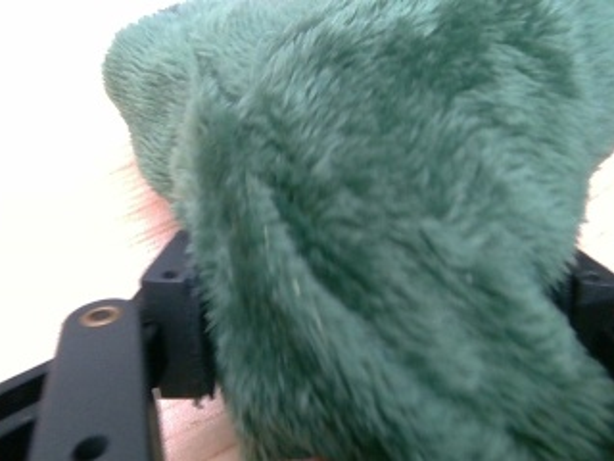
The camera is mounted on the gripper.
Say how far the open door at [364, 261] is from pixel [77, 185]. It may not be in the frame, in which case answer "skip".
skip

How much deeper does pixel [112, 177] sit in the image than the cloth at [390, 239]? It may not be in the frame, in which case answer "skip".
0.070 metres

